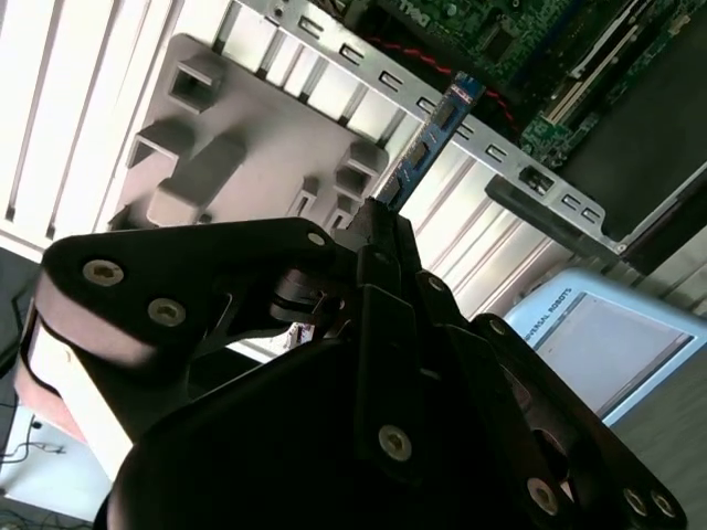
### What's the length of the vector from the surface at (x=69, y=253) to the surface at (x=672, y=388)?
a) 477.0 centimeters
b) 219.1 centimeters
b

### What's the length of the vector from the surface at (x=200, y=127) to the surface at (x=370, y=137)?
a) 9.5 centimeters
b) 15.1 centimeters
b

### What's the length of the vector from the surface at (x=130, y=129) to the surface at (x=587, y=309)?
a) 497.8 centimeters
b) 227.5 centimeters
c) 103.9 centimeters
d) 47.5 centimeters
d

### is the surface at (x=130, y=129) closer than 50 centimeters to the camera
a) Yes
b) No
a

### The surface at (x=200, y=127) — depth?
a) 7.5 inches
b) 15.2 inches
b

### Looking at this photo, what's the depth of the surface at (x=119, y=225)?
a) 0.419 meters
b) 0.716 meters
a

